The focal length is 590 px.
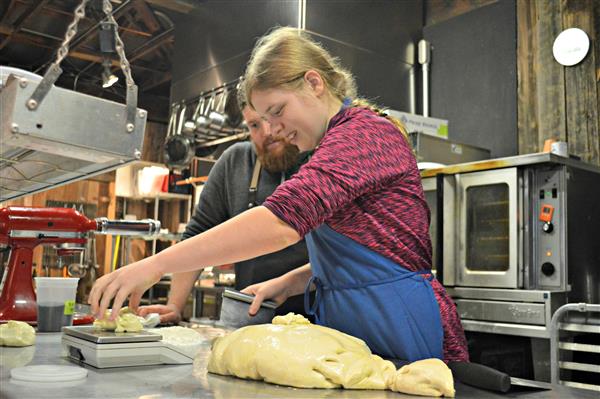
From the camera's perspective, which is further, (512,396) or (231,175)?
(231,175)

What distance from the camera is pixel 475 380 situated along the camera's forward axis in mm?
1033

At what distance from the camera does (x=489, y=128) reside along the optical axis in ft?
13.5

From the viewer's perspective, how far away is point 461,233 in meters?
3.13

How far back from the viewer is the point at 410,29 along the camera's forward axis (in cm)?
473

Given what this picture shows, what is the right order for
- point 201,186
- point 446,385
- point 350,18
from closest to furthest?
point 446,385
point 350,18
point 201,186

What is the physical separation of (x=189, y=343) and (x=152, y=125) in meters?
7.83

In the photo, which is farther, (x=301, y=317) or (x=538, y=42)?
(x=538, y=42)

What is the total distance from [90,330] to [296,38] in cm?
83

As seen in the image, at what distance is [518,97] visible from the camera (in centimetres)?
396

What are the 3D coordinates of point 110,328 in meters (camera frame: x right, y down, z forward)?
(-0.42, 0.29, 1.32)

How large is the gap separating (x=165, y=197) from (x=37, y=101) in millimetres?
5981

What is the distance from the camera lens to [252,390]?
0.98m

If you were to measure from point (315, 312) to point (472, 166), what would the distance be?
1.88 meters

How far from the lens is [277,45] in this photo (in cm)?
141

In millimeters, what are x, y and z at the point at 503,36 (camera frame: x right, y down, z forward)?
(1410, -1129, 4098)

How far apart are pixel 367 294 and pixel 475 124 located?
3187 millimetres

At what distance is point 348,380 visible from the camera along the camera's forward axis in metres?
1.00

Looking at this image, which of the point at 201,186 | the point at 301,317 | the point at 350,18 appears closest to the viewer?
the point at 301,317

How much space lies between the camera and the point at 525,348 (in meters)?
2.82

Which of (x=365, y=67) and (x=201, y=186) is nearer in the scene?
(x=365, y=67)

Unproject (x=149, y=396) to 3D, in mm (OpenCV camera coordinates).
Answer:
(-228, 299, 897)

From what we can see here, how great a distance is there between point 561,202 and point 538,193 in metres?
0.11
